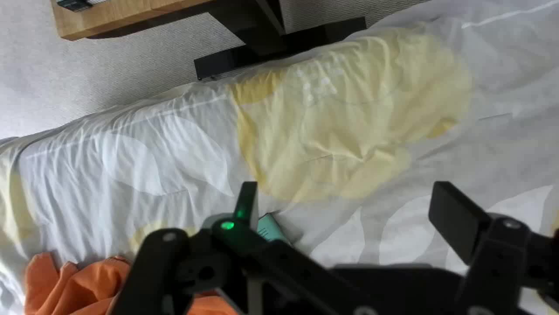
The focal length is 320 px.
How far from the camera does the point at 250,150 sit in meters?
0.591

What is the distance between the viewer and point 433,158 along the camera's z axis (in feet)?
1.737

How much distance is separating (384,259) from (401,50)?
357mm

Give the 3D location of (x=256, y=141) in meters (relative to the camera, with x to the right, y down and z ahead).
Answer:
(-0.048, -0.033, 0.585)

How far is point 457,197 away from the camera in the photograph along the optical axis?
0.137 metres

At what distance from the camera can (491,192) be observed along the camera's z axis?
0.520 m

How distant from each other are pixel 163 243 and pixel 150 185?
0.586 metres

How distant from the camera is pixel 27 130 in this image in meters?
1.446

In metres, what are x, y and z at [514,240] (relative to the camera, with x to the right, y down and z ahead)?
(0.076, 0.027, 0.105)

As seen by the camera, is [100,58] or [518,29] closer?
[518,29]

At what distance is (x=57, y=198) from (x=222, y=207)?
37.5 centimetres

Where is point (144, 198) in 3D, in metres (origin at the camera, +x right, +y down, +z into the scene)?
(-0.278, 0.081, 0.650)

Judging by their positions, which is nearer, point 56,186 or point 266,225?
point 266,225

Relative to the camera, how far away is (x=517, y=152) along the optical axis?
0.502 m

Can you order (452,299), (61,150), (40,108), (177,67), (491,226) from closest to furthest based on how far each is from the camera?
1. (452,299)
2. (491,226)
3. (61,150)
4. (177,67)
5. (40,108)

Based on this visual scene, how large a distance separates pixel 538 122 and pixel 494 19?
17.0cm

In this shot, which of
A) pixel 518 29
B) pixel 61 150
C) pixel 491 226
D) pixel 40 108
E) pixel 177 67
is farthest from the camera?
pixel 40 108

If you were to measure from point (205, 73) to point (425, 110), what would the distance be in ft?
2.735

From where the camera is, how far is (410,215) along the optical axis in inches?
21.64

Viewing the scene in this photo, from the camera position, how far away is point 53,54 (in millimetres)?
1353

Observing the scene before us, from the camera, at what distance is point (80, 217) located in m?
0.687

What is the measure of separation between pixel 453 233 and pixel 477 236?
0.016 meters
